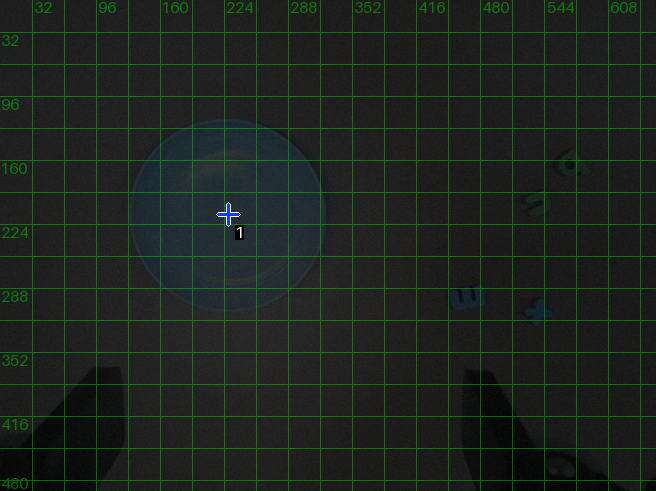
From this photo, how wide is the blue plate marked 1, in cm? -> 20.0 centimeters
